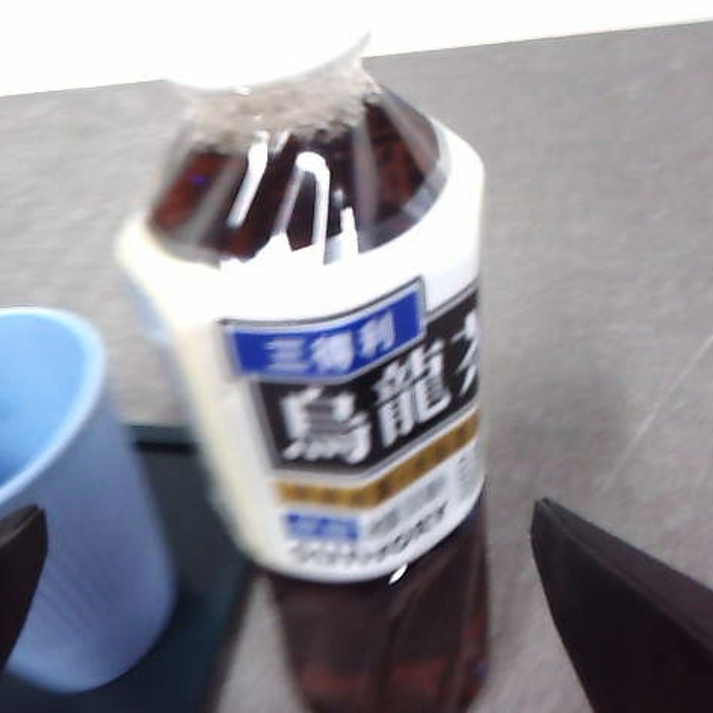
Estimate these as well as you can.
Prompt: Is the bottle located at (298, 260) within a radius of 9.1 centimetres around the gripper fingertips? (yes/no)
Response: yes

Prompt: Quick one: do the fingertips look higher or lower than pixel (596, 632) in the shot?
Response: higher

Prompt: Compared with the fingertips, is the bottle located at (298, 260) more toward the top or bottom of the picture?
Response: top

